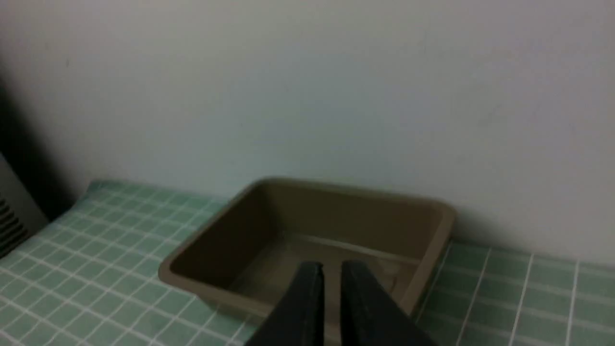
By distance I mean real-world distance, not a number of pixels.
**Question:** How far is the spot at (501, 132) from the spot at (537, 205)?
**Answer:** 10.0 cm

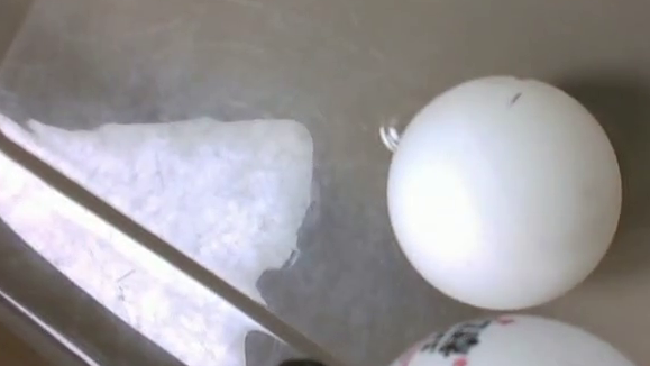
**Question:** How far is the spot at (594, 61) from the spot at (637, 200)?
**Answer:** 2.8 cm

